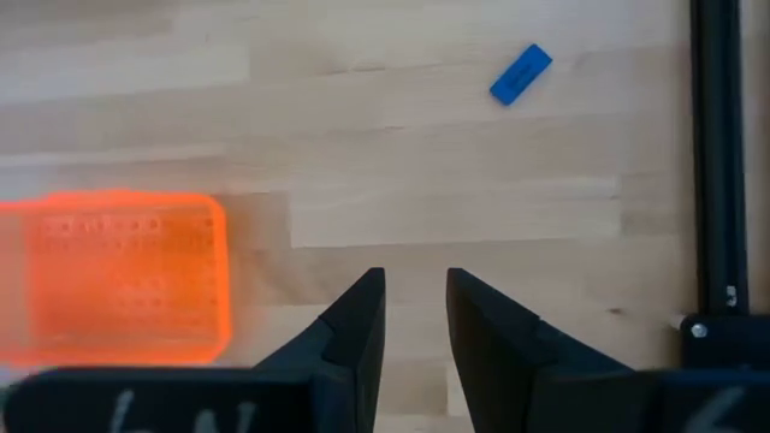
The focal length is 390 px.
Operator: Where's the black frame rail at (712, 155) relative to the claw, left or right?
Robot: right
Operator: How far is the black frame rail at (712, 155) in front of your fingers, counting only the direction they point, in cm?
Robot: 17.3 cm ahead.
